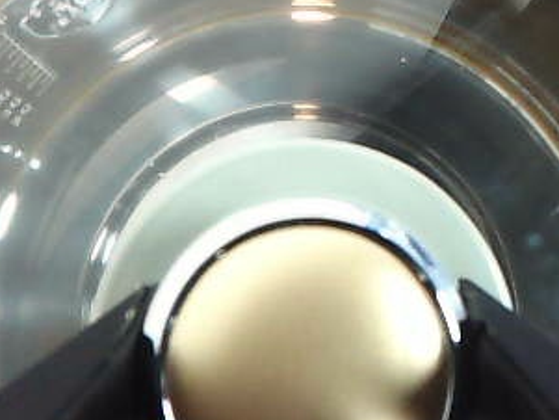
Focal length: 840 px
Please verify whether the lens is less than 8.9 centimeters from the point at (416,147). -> No.
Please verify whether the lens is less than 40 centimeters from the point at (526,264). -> Yes.
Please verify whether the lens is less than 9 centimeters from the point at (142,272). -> No.
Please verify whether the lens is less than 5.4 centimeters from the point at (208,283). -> No.
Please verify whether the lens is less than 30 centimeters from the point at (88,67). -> Yes.
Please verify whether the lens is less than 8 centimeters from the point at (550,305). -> No.
